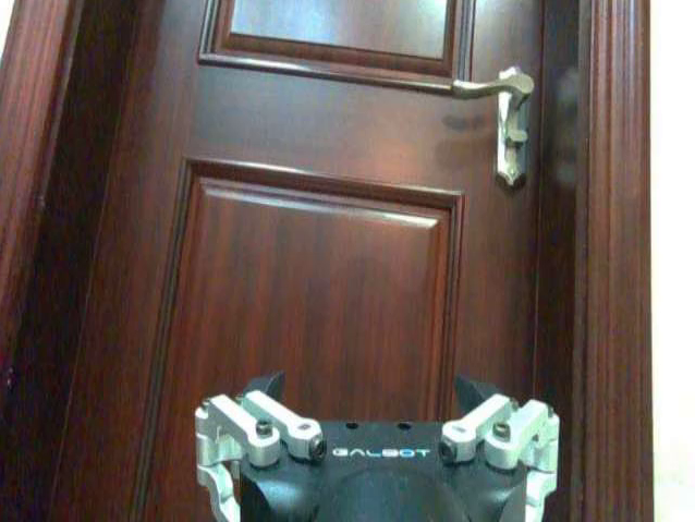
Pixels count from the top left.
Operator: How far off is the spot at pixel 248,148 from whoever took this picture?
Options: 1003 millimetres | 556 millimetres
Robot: 556 millimetres
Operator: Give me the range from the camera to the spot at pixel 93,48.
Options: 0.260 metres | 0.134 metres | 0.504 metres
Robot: 0.504 metres
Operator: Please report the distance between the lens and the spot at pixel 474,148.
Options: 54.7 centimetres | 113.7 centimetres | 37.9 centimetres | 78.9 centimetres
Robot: 54.7 centimetres
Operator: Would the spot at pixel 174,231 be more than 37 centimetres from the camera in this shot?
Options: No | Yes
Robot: Yes
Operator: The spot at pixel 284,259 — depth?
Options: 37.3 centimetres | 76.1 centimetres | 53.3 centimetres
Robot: 53.3 centimetres
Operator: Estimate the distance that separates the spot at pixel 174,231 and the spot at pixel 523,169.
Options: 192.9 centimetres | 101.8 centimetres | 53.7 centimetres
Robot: 53.7 centimetres
